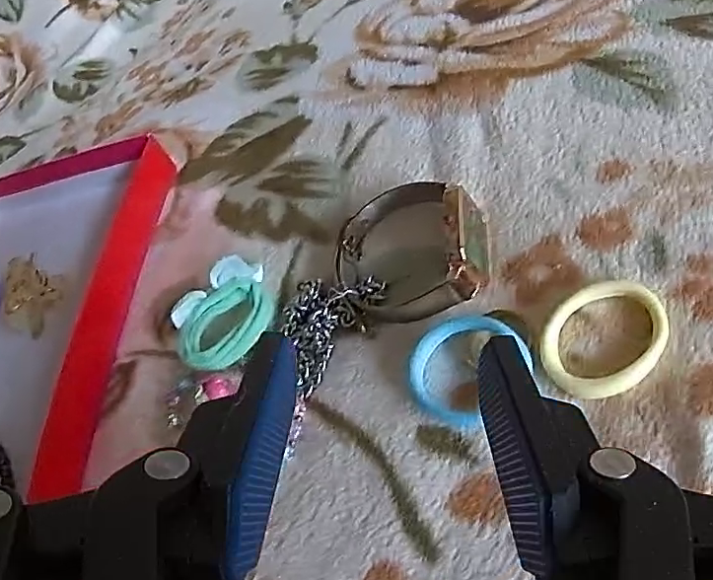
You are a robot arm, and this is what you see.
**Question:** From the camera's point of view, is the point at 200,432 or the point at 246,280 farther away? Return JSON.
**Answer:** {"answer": "point at 246,280"}

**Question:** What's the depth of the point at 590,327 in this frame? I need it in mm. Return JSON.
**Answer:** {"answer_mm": 178}

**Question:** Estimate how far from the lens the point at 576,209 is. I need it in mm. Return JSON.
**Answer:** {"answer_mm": 201}

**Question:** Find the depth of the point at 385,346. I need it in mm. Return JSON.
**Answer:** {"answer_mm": 212}

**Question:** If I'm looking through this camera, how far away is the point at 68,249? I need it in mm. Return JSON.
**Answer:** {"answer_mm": 327}

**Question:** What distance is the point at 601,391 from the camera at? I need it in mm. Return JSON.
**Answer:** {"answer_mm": 164}

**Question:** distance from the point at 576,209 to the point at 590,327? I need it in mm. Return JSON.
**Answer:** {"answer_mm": 46}

